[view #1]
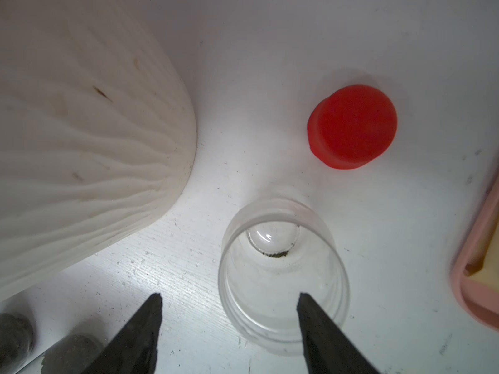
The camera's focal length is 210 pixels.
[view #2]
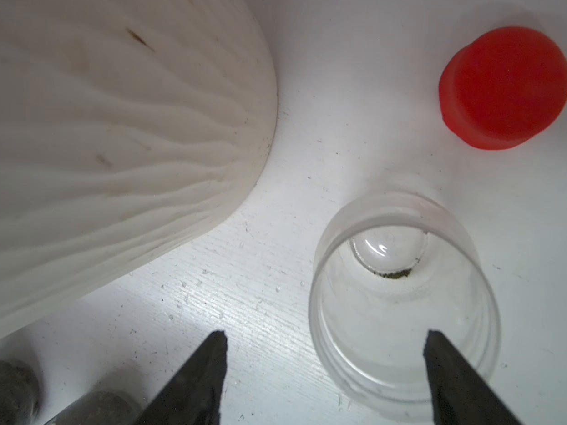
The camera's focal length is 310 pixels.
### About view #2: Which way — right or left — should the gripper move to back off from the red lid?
left

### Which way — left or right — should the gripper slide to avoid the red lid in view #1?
left

